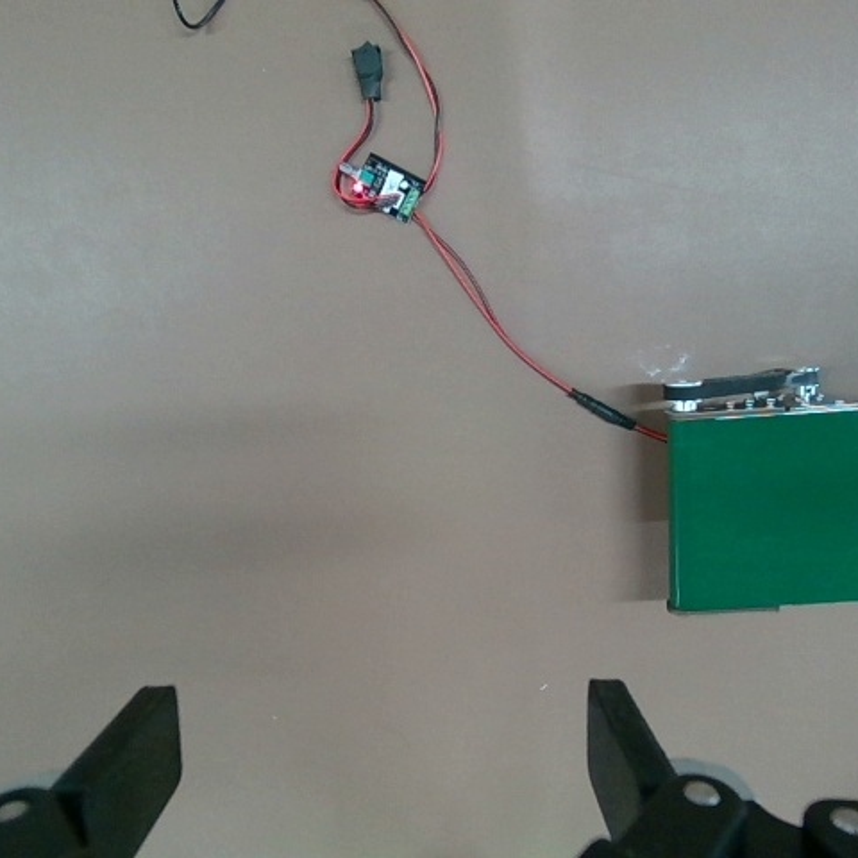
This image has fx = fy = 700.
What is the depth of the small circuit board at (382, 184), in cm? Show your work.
Actual size ≈ 5.0 cm
Edges: (358, 171), (416, 203)
Size in the image = √((416 − 358)² + (203 − 171)²) = 66 px
Depth = focal length × actual size / size in the image = 700 × 5.0 / 66 = 53.0 cm
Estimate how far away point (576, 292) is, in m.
0.550
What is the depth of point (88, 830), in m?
0.112
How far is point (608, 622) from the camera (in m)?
0.606
